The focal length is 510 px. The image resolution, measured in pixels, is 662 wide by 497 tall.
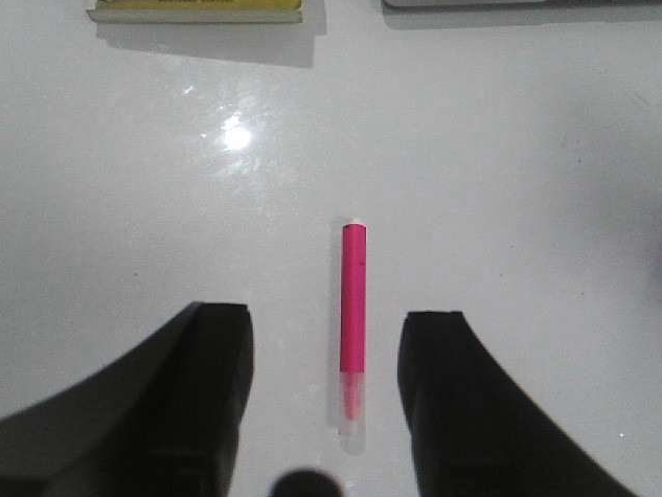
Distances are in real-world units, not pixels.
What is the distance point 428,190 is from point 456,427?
0.29 metres

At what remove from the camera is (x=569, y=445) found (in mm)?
77

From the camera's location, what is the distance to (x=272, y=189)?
349mm

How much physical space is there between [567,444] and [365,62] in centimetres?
34.7

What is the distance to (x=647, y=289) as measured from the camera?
0.34 metres

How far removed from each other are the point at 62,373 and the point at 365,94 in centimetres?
27.0

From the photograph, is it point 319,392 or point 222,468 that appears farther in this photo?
point 319,392

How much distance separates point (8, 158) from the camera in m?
0.34

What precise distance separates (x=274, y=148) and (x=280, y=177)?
2.3 cm

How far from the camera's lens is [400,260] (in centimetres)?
34.1

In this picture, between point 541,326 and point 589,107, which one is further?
point 589,107

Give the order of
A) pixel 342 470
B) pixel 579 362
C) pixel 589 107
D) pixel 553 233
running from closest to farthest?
1. pixel 342 470
2. pixel 579 362
3. pixel 553 233
4. pixel 589 107

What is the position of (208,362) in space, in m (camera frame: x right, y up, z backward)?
(-0.023, -0.021, -0.097)

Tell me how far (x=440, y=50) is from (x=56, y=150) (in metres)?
0.28

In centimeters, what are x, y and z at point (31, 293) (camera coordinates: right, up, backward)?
(-18.5, -2.8, -32.3)

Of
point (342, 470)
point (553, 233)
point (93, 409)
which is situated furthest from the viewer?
point (553, 233)

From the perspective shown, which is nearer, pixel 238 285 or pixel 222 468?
pixel 222 468

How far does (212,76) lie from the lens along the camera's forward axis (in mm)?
369

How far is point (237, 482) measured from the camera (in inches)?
11.91

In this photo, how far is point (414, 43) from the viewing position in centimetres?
38.6

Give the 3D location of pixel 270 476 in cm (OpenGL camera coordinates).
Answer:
(-3.5, -13.1, -30.4)

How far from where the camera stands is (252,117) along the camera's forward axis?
363mm

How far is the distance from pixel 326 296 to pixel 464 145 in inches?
5.82
